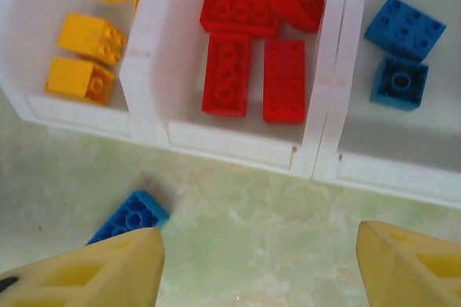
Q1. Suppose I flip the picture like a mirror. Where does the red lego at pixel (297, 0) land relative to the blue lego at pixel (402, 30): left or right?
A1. Right

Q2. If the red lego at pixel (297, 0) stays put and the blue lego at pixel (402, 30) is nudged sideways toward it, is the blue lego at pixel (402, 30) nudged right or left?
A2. Left

